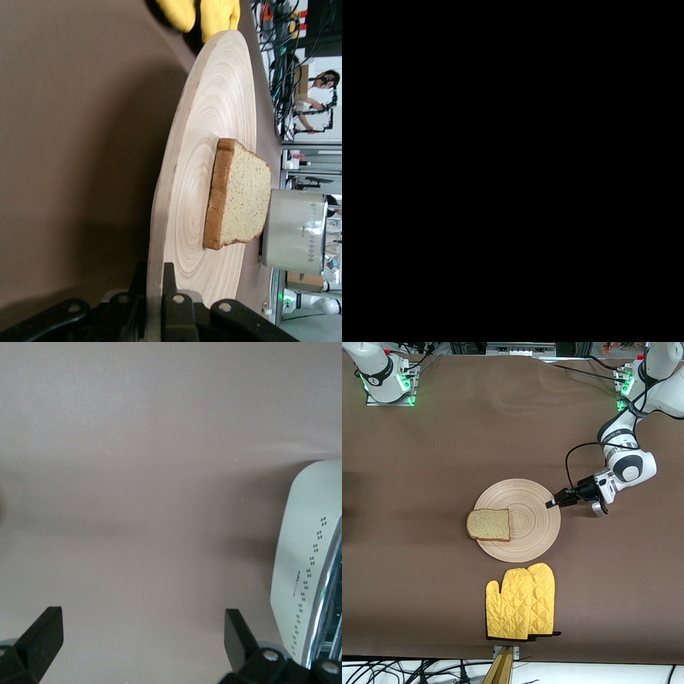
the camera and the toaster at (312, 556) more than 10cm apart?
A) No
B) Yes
B)
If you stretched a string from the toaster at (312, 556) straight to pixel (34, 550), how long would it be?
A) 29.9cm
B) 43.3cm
B)
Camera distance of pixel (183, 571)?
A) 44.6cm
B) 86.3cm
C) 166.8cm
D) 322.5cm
A)
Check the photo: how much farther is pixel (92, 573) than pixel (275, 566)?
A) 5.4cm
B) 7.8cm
B)
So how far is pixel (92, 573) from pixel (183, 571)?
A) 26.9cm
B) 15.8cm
B)
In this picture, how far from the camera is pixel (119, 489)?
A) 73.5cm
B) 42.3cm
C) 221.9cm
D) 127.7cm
B)
